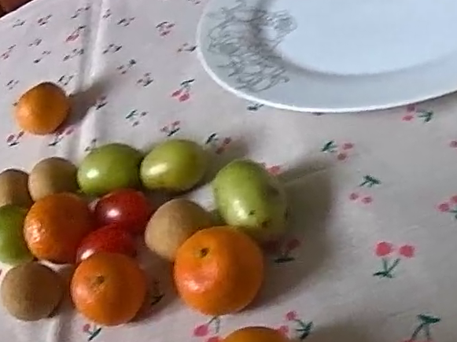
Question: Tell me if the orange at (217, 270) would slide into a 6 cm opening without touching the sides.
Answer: Yes

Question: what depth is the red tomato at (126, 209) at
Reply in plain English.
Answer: 25.1 cm.

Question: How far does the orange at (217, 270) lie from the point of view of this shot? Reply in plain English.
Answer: I'd say 20.2 cm.

